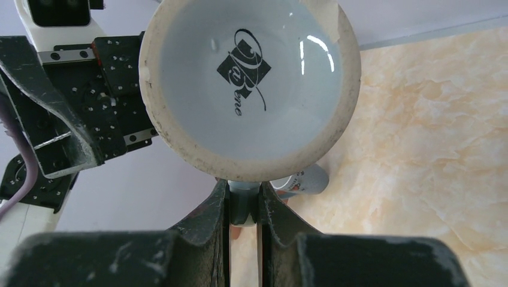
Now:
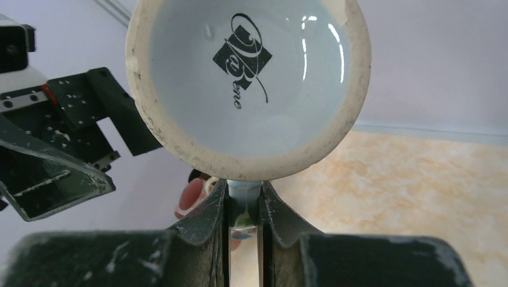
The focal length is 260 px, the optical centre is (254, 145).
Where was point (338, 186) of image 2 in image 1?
[399, 120]
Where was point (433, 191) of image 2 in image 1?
out of view
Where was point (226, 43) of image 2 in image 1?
moved
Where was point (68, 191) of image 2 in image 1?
moved
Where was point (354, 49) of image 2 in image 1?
moved
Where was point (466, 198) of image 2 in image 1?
out of view
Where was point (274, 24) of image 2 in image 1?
moved
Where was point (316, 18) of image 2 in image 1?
moved
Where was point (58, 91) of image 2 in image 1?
moved
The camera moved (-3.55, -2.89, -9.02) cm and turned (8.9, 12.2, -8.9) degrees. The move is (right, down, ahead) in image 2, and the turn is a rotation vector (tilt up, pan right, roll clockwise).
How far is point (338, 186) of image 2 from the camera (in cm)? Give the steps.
Match in image 1: (399, 120)
Lens distortion: small
Without the rotation = (399, 120) rotated by (-8.9, -12.2, 8.9) degrees = (333, 178)
Parallax in y = 178 − 186 = -8 px, too small to triangulate
Estimated depth ≈ 49.6 cm
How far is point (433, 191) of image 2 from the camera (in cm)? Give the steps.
Match in image 1: out of view, so can't triangulate
Estimated depth ≈ 37.9 cm
